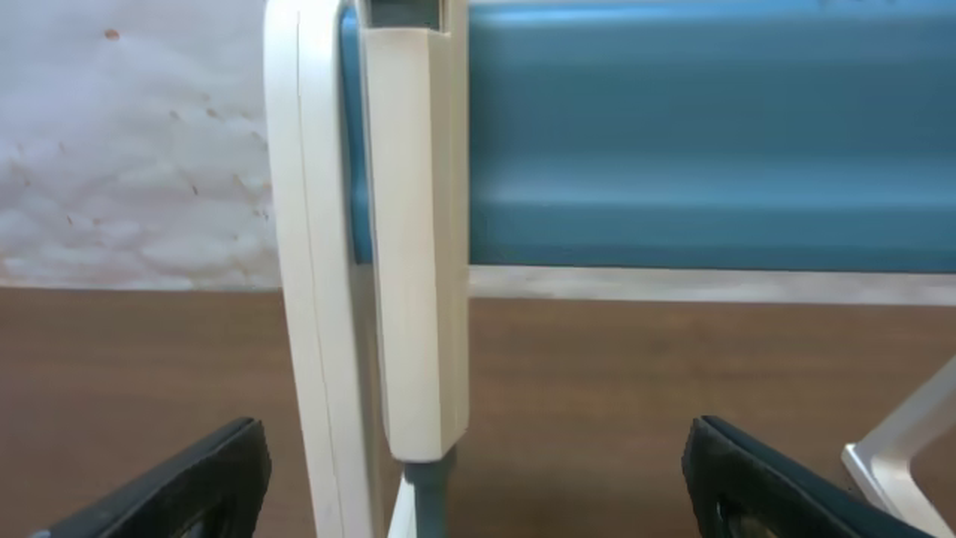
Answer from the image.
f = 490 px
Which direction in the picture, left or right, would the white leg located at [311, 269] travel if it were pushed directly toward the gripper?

right

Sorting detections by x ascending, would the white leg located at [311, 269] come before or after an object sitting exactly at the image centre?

before

